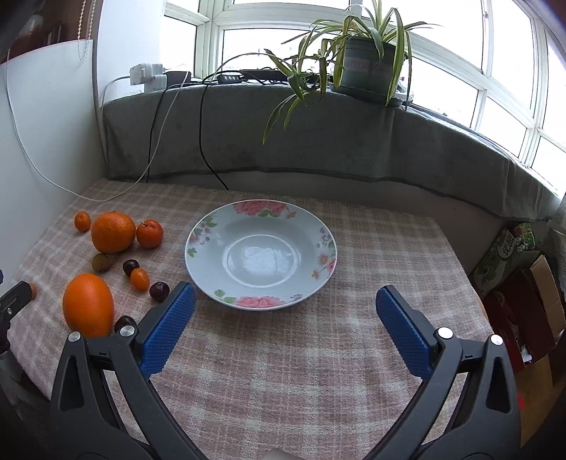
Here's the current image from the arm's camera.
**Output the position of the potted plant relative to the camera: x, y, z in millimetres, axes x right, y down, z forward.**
(142, -269, 276)

